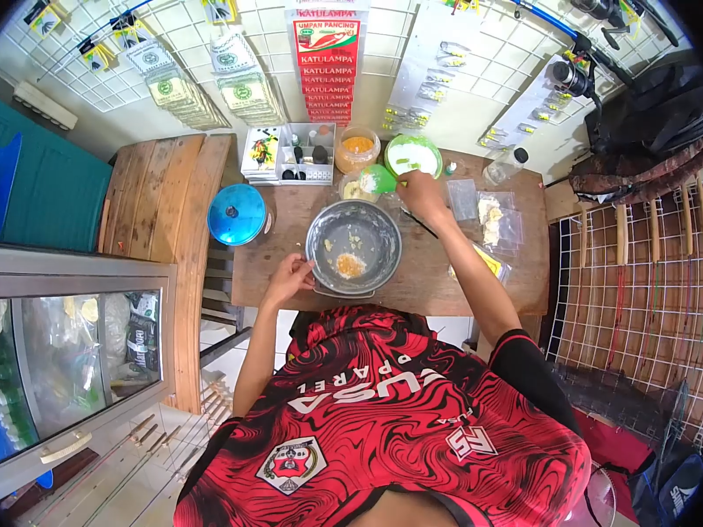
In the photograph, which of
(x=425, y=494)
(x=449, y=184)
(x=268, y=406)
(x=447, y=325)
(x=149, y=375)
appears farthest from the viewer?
(x=447, y=325)

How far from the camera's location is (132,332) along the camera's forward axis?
0.47 metres

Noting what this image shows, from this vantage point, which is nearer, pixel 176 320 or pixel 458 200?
pixel 176 320

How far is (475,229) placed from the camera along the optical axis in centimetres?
72.3

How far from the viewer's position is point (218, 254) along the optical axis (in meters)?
1.30

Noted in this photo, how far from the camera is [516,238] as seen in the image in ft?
2.35

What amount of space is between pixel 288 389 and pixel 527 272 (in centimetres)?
75.3

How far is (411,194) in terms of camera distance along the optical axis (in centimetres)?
45.9

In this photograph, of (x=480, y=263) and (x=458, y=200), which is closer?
(x=480, y=263)

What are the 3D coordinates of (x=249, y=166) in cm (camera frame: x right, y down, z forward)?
(-25.4, -24.5, 61.4)

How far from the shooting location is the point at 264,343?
1.433 ft

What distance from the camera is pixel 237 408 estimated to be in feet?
1.28

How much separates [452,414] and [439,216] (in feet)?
0.99

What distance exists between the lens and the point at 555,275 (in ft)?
2.48

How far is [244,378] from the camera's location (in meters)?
0.41

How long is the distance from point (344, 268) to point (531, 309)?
0.61m

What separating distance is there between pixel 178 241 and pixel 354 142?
1.790ft

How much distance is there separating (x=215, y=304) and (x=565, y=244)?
1.36 m

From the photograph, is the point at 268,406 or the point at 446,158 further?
the point at 446,158

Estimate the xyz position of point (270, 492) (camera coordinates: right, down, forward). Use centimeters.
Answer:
(-7.0, 20.4, 16.7)

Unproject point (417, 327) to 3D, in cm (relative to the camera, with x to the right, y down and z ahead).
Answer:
(13.0, 12.6, 51.1)

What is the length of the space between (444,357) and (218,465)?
0.35 meters

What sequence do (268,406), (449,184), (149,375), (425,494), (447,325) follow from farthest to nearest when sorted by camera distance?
(447,325), (449,184), (149,375), (268,406), (425,494)
